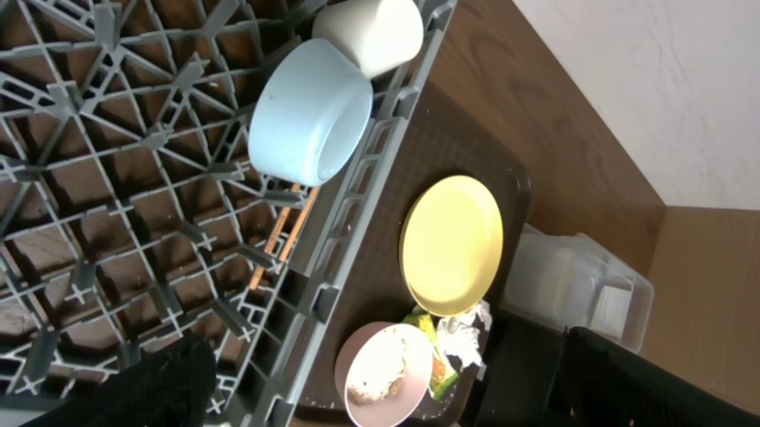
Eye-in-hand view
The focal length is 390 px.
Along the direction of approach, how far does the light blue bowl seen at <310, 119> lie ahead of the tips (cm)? 19.4 centimeters forward.
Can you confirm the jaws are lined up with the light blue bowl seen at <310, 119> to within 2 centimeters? no
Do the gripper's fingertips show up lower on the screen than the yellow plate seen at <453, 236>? Yes.
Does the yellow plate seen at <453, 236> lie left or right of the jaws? Right for the yellow plate seen at <453, 236>.
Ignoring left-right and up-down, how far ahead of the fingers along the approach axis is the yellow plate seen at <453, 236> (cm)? Close to 38.2 centimeters.
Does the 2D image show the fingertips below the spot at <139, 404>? No.
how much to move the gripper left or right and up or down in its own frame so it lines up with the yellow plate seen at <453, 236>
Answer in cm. It's 9.3 centimeters right and 18.3 centimeters down.
